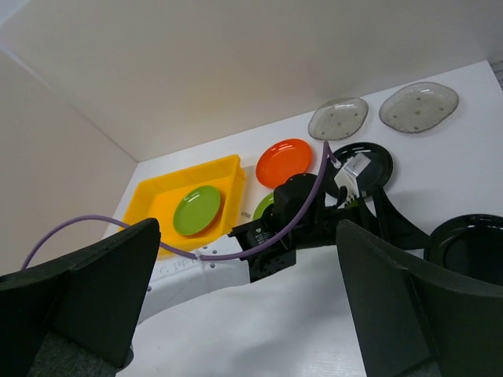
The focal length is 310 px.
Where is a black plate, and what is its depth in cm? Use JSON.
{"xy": [467, 243], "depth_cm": 47.2}
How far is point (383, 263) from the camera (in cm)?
9.3
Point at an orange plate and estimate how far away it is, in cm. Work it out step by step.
Position in the image: (288, 157)
Endpoints: (256, 175), (309, 147)
Apparent size = sqrt((309 - 256)^2 + (175 - 147)^2) = 60 px
True size ≈ 14.8 cm
Distance = focal length * true size / apparent size = 310 * 14.8 / 60 = 76.5 cm
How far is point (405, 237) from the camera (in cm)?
44.7
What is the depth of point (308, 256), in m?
0.594
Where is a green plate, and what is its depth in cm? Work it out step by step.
Position in the image: (196, 212)
Endpoints: (179, 232), (215, 188)
Apparent size = sqrt((215 - 179)^2 + (232 - 188)^2) = 57 px
True size ≈ 14.6 cm
Distance = focal length * true size / apparent size = 310 * 14.6 / 57 = 79.4 cm
